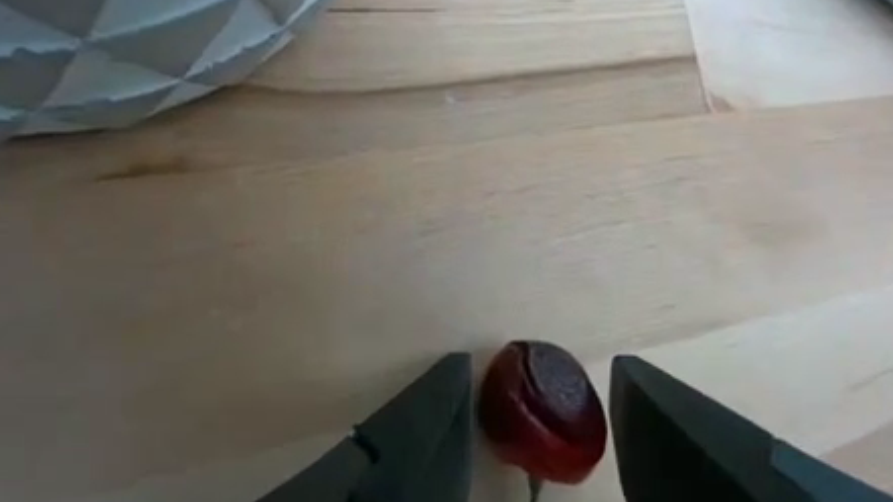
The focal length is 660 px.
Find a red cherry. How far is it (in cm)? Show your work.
Pixel: (543, 422)
Edge pixels: (519, 464), (572, 358)
Span in pixels = √((572 − 519)² + (464 − 358)²) = 119 px
Actual span ≈ 2.0 cm
Distance from the camera = focal length × actual span ÷ span in pixels = 660 × 2.0 ÷ 119 = 11.1 cm
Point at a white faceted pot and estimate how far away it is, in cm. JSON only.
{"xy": [43, 15], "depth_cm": 5.8}
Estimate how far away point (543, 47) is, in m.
0.126
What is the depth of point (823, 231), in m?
0.147
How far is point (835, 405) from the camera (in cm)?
14.2
